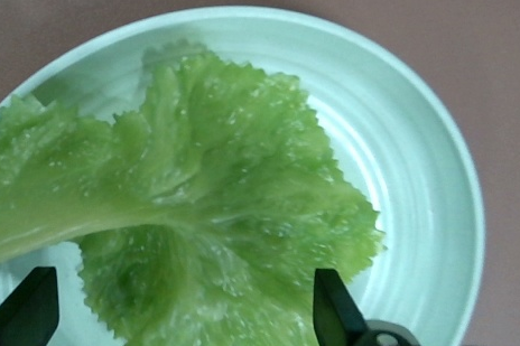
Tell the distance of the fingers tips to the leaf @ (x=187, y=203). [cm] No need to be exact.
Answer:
My estimate: 5 centimeters.
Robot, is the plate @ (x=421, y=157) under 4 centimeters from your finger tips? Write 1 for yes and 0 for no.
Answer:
0
